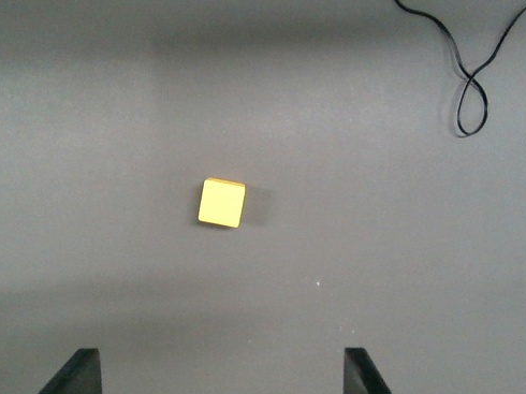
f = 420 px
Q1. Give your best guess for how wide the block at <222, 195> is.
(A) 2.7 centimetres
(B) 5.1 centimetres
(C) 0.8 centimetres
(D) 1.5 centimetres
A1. (B) 5.1 centimetres

